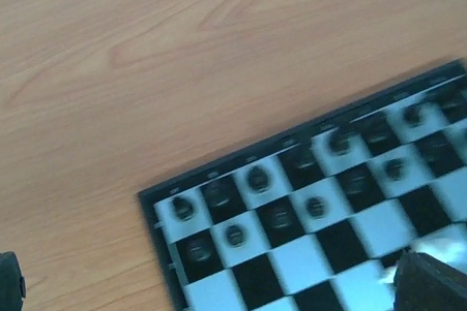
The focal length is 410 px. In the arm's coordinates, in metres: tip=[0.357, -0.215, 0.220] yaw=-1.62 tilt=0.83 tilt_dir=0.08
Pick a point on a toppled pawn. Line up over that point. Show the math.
Toppled pawn: at (258, 182)
Going straight down, the gripper lands at: (248, 291)
Error right in the image: about 0.010 m
Error up in the image: about 0.076 m
Image right, in the arm's axes = (cos(yaw), sin(yaw)) = (cos(-1.62), sin(-1.62)) = (-0.049, -0.999)
Image up, in the arm's axes = (-sin(yaw), cos(yaw)) = (0.999, -0.049)
Move = error right * image right + error up * image up = 0.010 * (-0.049, -0.999) + 0.076 * (0.999, -0.049) = (0.075, -0.014) m
New position = tip + move = (0.357, -0.215) + (0.075, -0.014) = (0.432, -0.229) m
Distance to move = sqrt(0.075^2 + (-0.014)^2) = 0.076 m
Lined up already (within 0.02 m)? 0.076 >= 0.02, so no
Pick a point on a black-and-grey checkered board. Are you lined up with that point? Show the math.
Black-and-grey checkered board: at (279, 296)
Going straight down, the gripper lands at: (248, 291)
Error right in the image: about 0.020 m
Error up in the image: about -0.003 m
Image right, in the arm's axes = (cos(yaw), sin(yaw)) = (cos(-1.62), sin(-1.62)) = (-0.049, -0.999)
Image up, in the arm's axes = (-sin(yaw), cos(yaw)) = (0.999, -0.049)
Move = error right * image right + error up * image up = 0.020 * (-0.049, -0.999) + (-0.003) * (0.999, -0.049) = (-0.004, -0.020) m
New position = tip + move = (0.357, -0.215) + (-0.004, -0.020) = (0.353, -0.235) m
Distance to move = sqrt((-0.004)^2 + (-0.020)^2) = 0.02040 m
Lined up (within 0.02 m)? 0.02040 >= 0.02, so no
